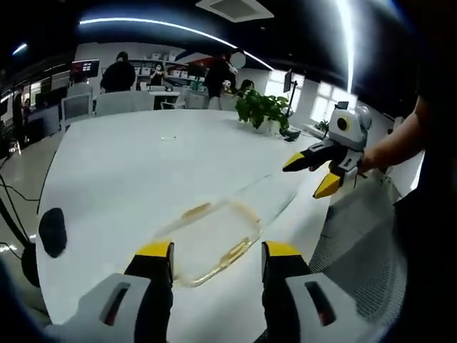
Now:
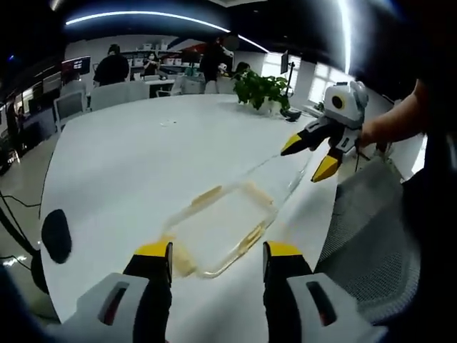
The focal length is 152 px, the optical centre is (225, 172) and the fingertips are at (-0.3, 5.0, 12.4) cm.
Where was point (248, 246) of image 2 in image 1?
[230, 261]
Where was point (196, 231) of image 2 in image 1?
[183, 243]
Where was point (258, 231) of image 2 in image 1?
[242, 246]
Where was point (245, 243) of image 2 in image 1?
[227, 257]
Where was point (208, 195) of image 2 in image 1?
[196, 210]
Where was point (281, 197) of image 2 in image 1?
[269, 216]
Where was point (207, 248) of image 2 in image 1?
[192, 259]
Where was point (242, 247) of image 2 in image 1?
[224, 261]
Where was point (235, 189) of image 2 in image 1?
[224, 207]
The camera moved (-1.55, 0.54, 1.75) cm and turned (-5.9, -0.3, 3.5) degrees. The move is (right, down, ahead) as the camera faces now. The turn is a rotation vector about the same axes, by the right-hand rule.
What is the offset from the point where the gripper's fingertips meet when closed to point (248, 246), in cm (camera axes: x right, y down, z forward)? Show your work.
In image 1: (230, 261)
Lens distortion: too large to triangulate
Estimated depth ≈ 19.4 cm
Right of the camera ≈ 3.3 cm
Down from the camera ≈ 10.4 cm
From the fingertips = (right, down, depth) − fingertips = (3.3, 10.4, 19.4) − (-0.3, 5.0, 12.4) = (3.6, 5.4, 7.0) cm
Between the fingers? no
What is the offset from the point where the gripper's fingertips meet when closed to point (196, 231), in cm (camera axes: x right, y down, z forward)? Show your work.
In image 1: (183, 243)
Lens distortion: too large to triangulate
Estimated depth ≈ 20.7 cm
Right of the camera ≈ -4.2 cm
Down from the camera ≈ 8.6 cm
From the fingertips = (right, down, depth) − fingertips = (-4.2, 8.6, 20.7) − (-0.3, 5.0, 12.4) = (-3.9, 3.6, 8.3) cm
Between the fingers? no
